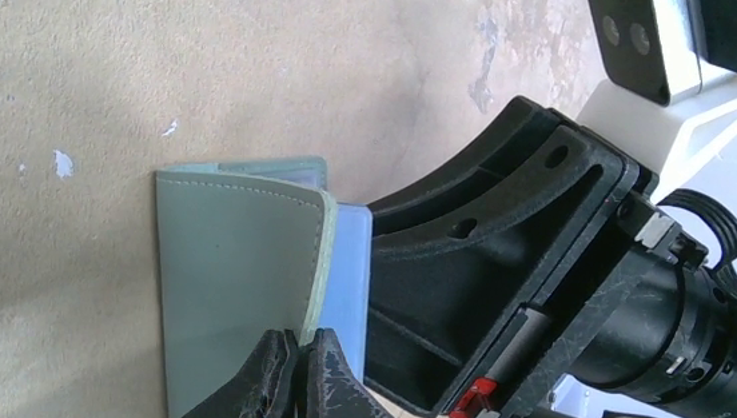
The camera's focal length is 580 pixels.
### Point [108, 295] closer than 30 cm to the lens?
yes

### Estimate how far from the lens point [66, 192] is. [cm]
approximately 15.2 cm

### What's the distance from my viewpoint to point [666, 6]? [cm]
approximately 15.9 cm

### More than 30 cm between the camera and point [119, 210]?
no

